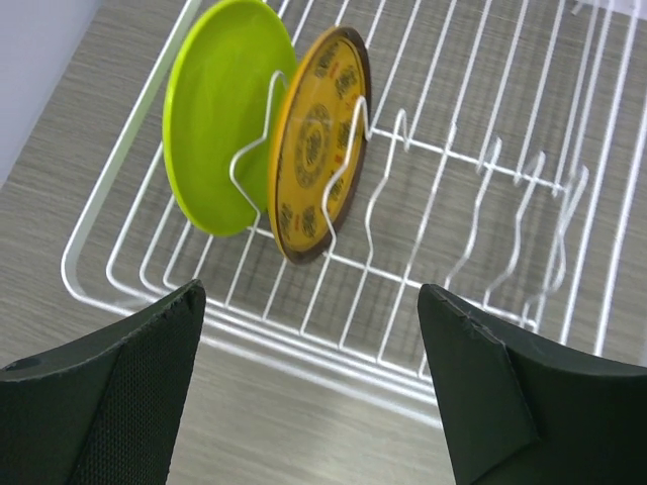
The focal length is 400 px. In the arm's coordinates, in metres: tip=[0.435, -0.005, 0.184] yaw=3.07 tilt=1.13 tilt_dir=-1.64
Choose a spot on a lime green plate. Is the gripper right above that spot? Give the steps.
Lime green plate: pixel (235, 47)
Where the gripper would land: (317, 321)
Error right in the image ≈ -0.048 m
Error up in the image ≈ 0.151 m
Image right, in the arm's axes = (cos(yaw), sin(yaw)) = (cos(3.07), sin(3.07)) = (-0.997, 0.072)
Image up, in the arm's axes = (-sin(yaw), cos(yaw)) = (-0.072, -0.997)
Move = error right × image right + error up × image up = -0.048 × (-0.997, 0.072) + 0.151 × (-0.072, -0.997) = (0.037, -0.154) m
Goal = tip + move = (0.435, -0.005) + (0.037, -0.154) = (0.472, -0.159) m
Length of the move = √(0.037² + (-0.154)²) = 0.158 m
Lined up (within 0.02 m)? 0.158 ≥ 0.02, so no
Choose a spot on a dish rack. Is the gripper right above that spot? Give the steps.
Dish rack: pixel (509, 101)
Where the gripper would land: (317, 321)
Error right in the image ≈ 0.169 m
Error up in the image ≈ 0.190 m
Image right, in the arm's axes = (cos(yaw), sin(yaw)) = (cos(3.07), sin(3.07)) = (-0.997, 0.072)
Image up, in the arm's axes = (-sin(yaw), cos(yaw)) = (-0.072, -0.997)
Move = error right × image right + error up × image up = 0.169 × (-0.997, 0.072) + 0.190 × (-0.072, -0.997) = (-0.182, -0.177) m
Goal = tip + move = (0.435, -0.005) + (-0.182, -0.177) = (0.253, -0.182) m
Length of the move = √((-0.182)² + (-0.177)²) = 0.254 m
Lined up (within 0.02 m)? 0.254 ≥ 0.02, so no
